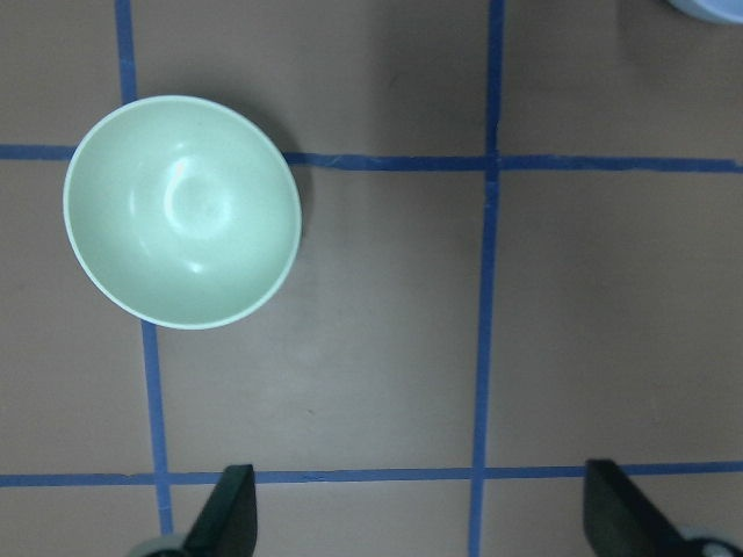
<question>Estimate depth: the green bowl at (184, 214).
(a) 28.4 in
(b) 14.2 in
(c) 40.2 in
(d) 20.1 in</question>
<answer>b</answer>
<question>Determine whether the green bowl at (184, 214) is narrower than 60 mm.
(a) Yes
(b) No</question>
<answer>b</answer>
